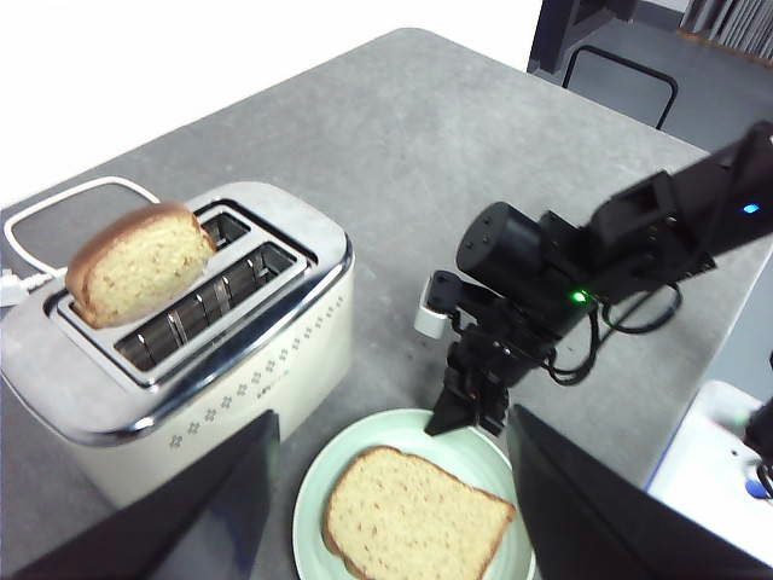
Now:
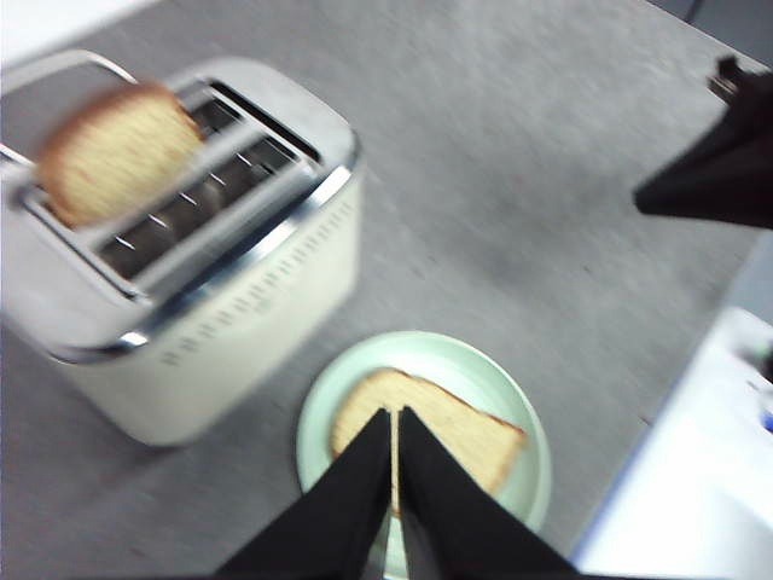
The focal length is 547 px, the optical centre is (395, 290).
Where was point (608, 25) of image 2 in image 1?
[577, 132]
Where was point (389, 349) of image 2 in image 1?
[383, 428]
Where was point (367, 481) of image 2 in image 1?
on the gripper
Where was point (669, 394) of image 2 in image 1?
[656, 466]
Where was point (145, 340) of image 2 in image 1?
[152, 423]
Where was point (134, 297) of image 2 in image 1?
[147, 387]
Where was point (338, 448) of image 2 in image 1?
[334, 530]
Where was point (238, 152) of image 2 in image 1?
[246, 258]
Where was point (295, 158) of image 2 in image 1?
[295, 261]
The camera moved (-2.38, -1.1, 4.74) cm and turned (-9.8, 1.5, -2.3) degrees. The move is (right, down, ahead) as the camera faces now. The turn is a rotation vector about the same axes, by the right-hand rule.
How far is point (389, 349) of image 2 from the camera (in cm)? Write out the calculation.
In image 1: (383, 428)
Lens distortion: small
With the camera's turn undone = (383, 428) rotated by (9.8, -1.5, 2.3) degrees = (366, 331)
Shift in x = 366 - 389 = -23 px
Pixels from centre = 366 - 395 = -29 px
Depth = (focal length × move right - pixels from centre × move ahead) / shift = (547 × (-2.38) - (-29) × 4.74) / (-23) = (-1301.86 - (-137.46)) / (-23) = -1164.4 / (-23) = 50.6 cm
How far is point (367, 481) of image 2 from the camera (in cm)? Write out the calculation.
In image 1: it moves with the camera, so can't triangulate
Estimated depth ≈ 8.8 cm
